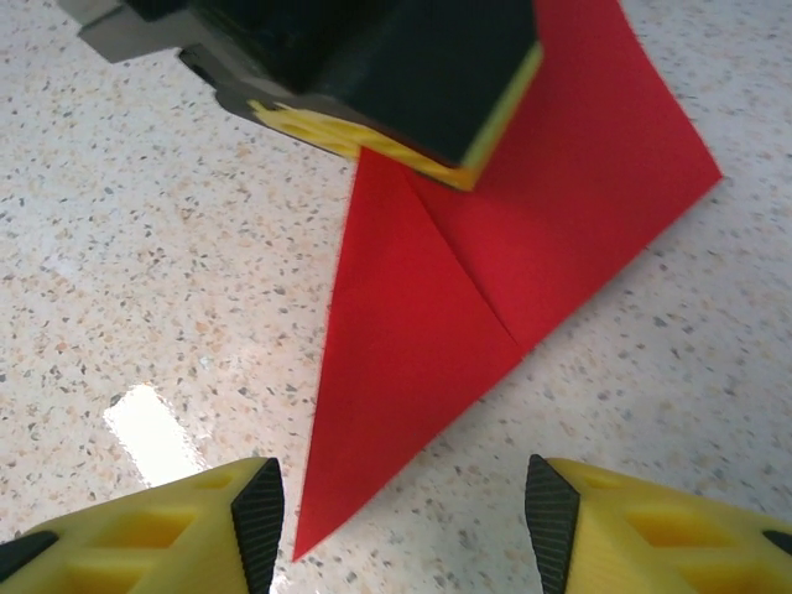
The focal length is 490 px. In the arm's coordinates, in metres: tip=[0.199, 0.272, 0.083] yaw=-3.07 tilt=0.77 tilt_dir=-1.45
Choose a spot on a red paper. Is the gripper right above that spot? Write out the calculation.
Red paper: pixel (454, 279)
Going straight down, the gripper lands at: (416, 471)
Gap right in the picture ≈ 0.014 m
Gap up in the picture ≈ 0.057 m
Picture right, in the arm's axes = (cos(yaw), sin(yaw)) = (cos(-3.07), sin(-3.07)) = (-0.997, -0.072)
Picture up, in the arm's axes = (-sin(yaw), cos(yaw)) = (0.072, -0.997)
Move = gap right × picture right + gap up × picture up = 0.014 × (-0.997, -0.072) + 0.057 × (0.072, -0.997) = (-0.010, -0.058) m
Target = tip + move = (0.199, 0.272) + (-0.010, -0.058) = (0.189, 0.214) m
Distance to move = √((-0.010)² + (-0.058)²) = 0.059 m
Lined up (within 0.02 m)? 0.059 ≥ 0.02, so no
